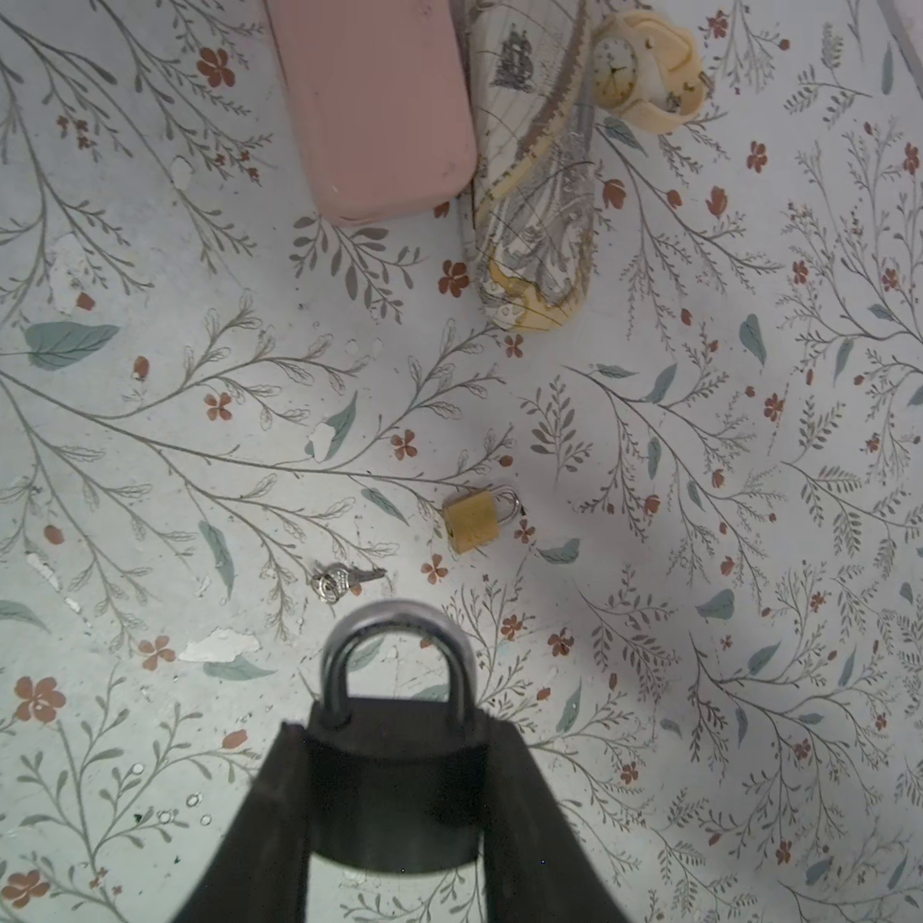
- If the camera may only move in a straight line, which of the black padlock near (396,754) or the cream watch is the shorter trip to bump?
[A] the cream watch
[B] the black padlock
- B
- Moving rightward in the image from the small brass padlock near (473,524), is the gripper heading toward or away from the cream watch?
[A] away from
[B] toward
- B
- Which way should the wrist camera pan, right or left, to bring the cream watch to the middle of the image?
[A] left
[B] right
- B
